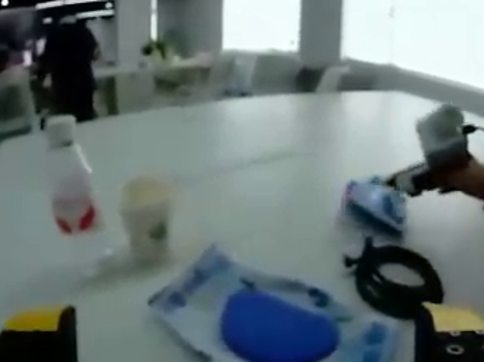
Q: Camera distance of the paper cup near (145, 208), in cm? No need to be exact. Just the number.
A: 29
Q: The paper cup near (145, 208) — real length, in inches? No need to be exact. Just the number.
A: 4
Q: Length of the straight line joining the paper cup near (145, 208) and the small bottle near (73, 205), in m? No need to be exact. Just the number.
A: 0.07
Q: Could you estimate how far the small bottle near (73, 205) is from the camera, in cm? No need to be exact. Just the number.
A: 26
